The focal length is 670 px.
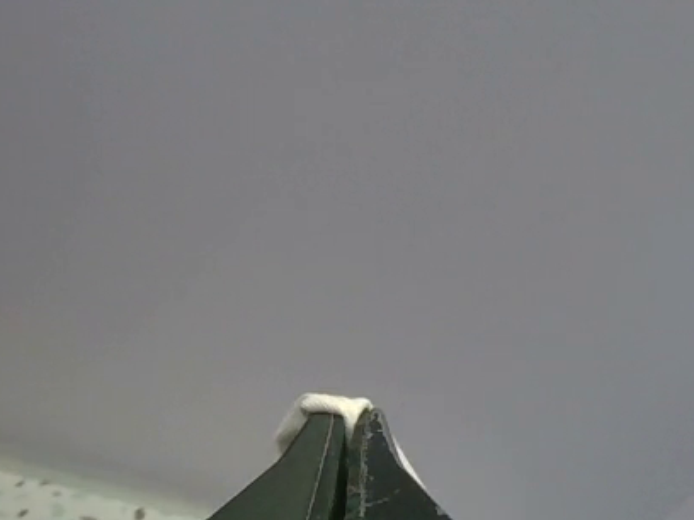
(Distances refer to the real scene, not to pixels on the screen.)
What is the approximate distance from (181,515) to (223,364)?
234mm

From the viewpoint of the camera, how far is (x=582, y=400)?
84.4 cm

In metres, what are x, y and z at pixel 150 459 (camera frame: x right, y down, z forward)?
(-0.249, 0.254, 0.839)

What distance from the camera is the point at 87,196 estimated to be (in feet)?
2.16

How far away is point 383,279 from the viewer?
2.392 feet

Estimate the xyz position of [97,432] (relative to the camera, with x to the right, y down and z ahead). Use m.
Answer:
(-0.303, 0.211, 0.809)

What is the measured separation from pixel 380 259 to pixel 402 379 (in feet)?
0.57

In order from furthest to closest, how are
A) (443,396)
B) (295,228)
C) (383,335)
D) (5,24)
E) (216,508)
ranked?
(216,508), (443,396), (383,335), (295,228), (5,24)

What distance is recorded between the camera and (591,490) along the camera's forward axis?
939 millimetres

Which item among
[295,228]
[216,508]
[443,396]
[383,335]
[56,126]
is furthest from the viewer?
[216,508]

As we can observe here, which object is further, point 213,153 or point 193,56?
point 213,153

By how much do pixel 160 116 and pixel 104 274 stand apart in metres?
0.18

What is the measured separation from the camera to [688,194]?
70.0 cm

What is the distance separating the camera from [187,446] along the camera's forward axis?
32.77 inches

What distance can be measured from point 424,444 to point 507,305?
0.773 feet

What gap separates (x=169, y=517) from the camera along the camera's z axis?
32.91 inches

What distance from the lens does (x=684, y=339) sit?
803 mm

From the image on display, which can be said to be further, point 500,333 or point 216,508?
point 216,508

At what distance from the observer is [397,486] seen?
0.09 metres

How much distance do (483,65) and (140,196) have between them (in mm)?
350

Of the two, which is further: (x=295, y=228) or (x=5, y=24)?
(x=295, y=228)

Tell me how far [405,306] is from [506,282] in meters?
0.12

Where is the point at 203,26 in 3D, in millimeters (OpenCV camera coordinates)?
(-121, -198, 587)
